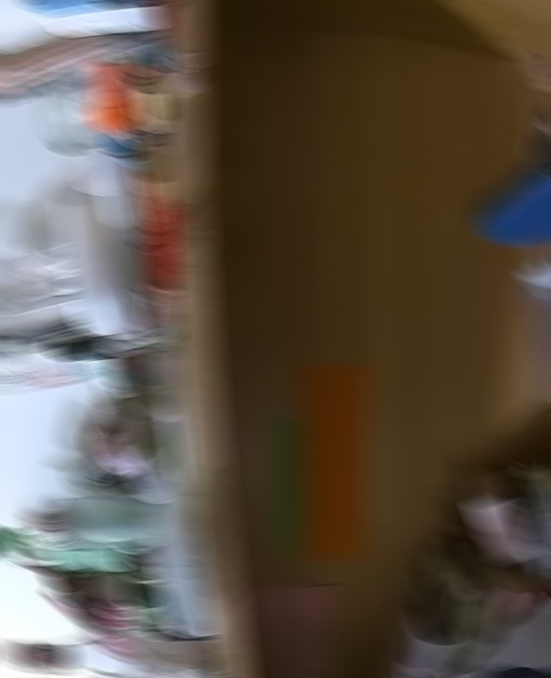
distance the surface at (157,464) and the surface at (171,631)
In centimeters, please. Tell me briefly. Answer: It comes to 15.1 cm.
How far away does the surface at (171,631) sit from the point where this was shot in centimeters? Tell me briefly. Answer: It's 31.3 cm away.
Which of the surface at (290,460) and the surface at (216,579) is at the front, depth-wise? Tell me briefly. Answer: That would be the surface at (216,579).
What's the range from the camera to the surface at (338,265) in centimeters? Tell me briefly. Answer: It's 44.2 cm away.
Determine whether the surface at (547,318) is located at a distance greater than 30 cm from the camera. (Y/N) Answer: Y.
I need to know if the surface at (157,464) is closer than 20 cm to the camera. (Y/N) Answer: N.
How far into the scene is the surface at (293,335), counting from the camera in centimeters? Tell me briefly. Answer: Roughly 44.9 cm.
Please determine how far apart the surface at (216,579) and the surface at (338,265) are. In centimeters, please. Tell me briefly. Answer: Around 28.9 cm.
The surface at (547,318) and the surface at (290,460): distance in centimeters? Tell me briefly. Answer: Somewhere around 28.9 cm.
